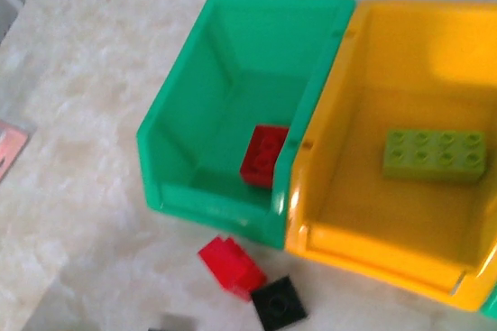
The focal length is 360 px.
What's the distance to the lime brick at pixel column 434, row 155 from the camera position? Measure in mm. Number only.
249
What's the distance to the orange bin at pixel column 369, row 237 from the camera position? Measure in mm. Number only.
219
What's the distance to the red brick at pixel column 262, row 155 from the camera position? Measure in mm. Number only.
286
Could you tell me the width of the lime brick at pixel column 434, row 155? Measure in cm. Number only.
3.6
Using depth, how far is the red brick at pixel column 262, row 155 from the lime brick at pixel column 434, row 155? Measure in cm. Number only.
12.4
